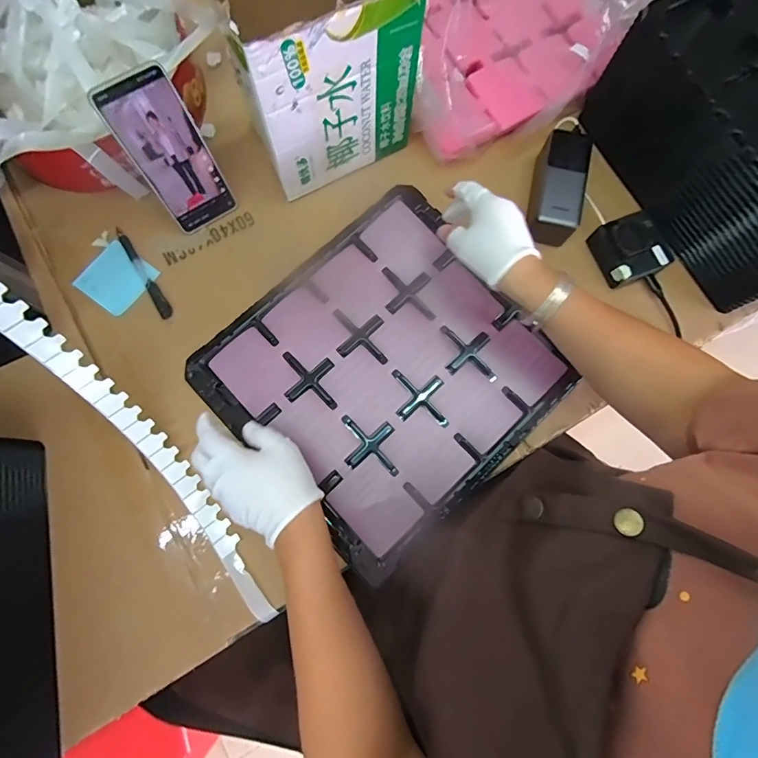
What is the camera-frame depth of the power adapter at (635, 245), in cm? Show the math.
Edges: (598, 267), (660, 233)
Physical size across the view ≈ 8.9 cm
Size in pixels = √((660 − 598)² + (267 − 233)²) = 71 px
Focal length ≈ 420 px
Distance from the camera = focal length × physical size / size in pixels = 420 × 8.9 / 71 = 52.6 cm
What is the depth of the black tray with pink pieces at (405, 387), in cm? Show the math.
Edges: (215, 414), (440, 215)
Physical size across the view ≈ 35.9 cm
Size in pixels = √((440 − 215)² + (414 − 215)²) = 300 px
Distance from the camera = focal length × physical size / size in pixels = 420 × 35.9 / 300 = 50.3 cm
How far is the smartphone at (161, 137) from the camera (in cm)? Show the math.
Edges: (121, 76), (211, 221)
Physical size across the view ≈ 19.1 cm
Size in pixels = √((211 − 121)² + (221 − 76)²) = 171 px
Distance from the camera = focal length × physical size / size in pixels = 420 × 19.1 / 171 = 46.9 cm
